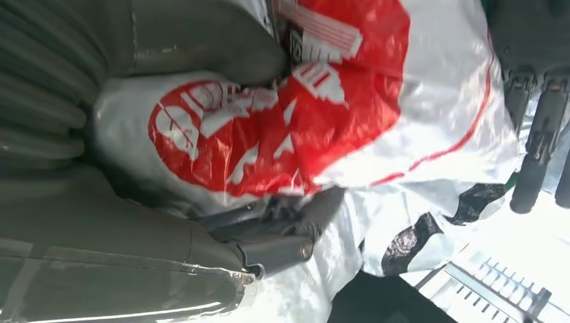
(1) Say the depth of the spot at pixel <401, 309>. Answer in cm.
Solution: 32.3 cm
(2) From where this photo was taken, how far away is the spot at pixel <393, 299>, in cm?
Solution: 33.3 cm
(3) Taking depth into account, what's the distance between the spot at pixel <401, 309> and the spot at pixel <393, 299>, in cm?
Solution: 1.3 cm
